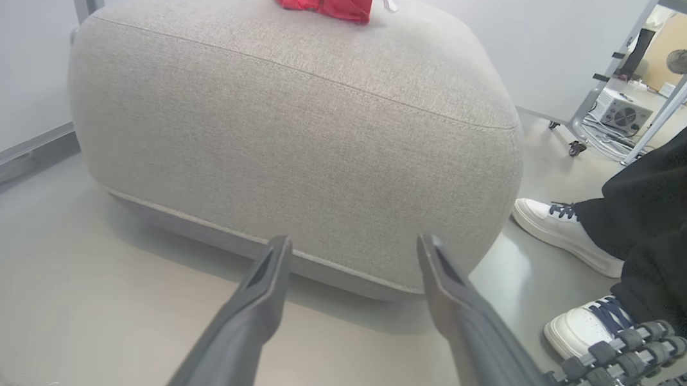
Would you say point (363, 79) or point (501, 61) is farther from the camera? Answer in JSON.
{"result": "point (501, 61)"}
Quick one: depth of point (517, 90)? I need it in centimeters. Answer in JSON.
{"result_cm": 126.7}
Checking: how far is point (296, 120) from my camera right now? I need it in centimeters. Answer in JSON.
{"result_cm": 31.0}
